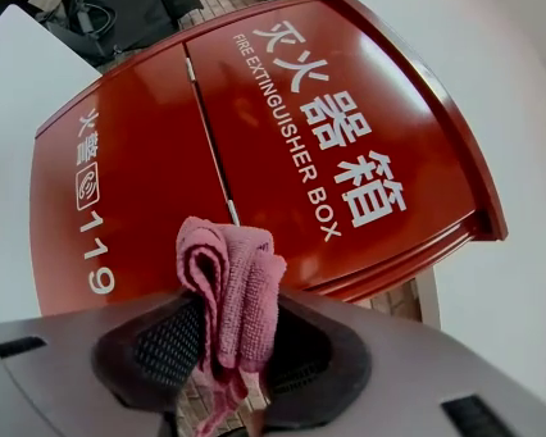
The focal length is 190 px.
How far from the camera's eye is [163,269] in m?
0.14

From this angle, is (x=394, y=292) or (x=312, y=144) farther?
(x=394, y=292)

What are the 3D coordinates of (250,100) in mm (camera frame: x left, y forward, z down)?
(16, 144, -99)

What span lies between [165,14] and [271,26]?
929mm

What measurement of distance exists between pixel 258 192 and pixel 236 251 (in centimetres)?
5.7

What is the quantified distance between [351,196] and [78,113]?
32.9 cm

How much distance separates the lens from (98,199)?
0.14 metres

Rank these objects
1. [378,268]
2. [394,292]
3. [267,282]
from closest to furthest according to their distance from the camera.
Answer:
1. [267,282]
2. [378,268]
3. [394,292]

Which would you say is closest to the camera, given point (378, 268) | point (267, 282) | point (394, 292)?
point (267, 282)

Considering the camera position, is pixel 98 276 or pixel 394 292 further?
pixel 394 292

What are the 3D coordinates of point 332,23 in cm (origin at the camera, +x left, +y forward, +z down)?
(-7.6, 14.8, -20.1)

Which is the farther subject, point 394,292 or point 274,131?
point 394,292

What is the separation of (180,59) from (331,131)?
18.0 cm

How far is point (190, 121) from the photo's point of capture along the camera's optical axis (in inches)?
5.71

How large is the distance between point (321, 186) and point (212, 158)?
85 millimetres

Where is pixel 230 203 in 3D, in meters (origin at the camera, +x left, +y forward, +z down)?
(0.031, 0.138, -0.011)

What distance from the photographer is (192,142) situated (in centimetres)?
14.3

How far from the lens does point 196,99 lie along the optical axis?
0.481 feet

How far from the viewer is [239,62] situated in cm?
14.8

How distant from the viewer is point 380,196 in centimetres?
13.3

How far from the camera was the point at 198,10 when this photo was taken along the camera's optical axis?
0.63 m

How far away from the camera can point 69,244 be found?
13.8cm

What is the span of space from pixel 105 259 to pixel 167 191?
0.09 meters
